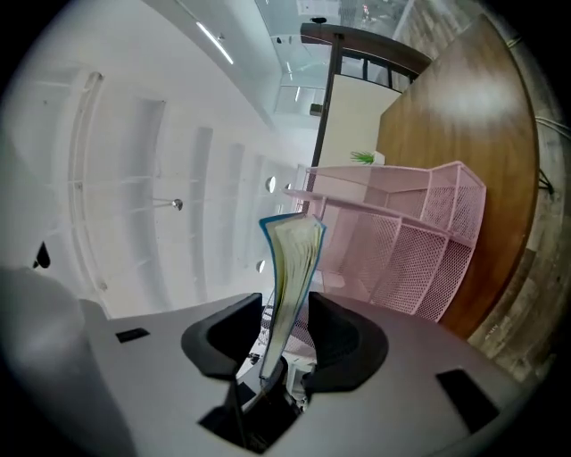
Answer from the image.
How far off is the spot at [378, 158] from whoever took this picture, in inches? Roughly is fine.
16 in
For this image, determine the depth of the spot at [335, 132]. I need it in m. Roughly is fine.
0.56 m
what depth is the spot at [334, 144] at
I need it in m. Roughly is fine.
0.58 m
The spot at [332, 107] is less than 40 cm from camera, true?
no
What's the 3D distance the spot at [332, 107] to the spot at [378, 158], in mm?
385 mm
